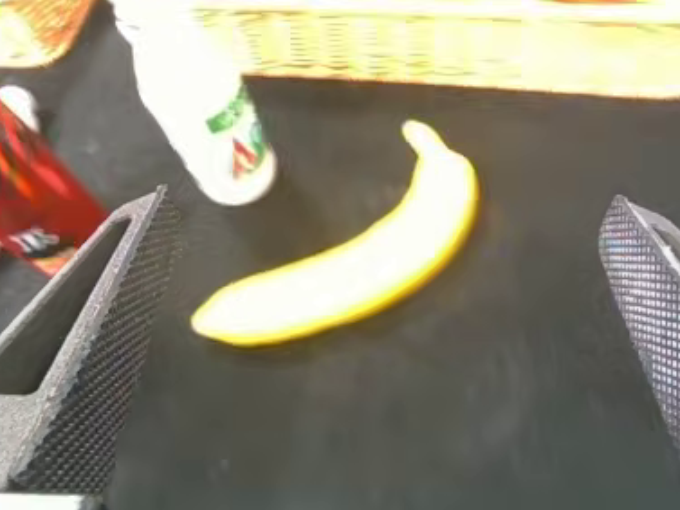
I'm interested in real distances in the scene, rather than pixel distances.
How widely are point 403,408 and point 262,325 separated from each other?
0.280 ft

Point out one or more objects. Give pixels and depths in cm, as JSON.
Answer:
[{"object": "banana", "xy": [349, 264], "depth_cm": 31.5}]

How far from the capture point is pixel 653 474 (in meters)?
0.27

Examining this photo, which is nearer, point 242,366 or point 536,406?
point 536,406

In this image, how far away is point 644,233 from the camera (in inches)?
4.41

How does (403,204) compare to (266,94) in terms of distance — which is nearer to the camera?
(403,204)

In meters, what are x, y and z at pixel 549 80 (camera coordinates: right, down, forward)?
(0.134, -0.112, 0.372)

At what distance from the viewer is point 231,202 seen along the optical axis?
37.5cm

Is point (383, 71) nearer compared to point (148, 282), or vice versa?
point (148, 282)

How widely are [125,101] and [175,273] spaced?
0.16 meters

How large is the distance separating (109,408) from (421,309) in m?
0.24

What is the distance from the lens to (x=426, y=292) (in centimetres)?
32.9

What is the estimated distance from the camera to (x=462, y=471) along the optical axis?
0.935 feet

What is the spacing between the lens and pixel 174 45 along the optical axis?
27.7 cm

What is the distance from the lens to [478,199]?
1.152 ft

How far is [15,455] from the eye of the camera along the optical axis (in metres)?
0.07

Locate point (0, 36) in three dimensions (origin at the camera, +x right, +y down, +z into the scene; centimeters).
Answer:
(-26.3, -16.9, 44.9)

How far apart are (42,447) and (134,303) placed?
0.110 ft
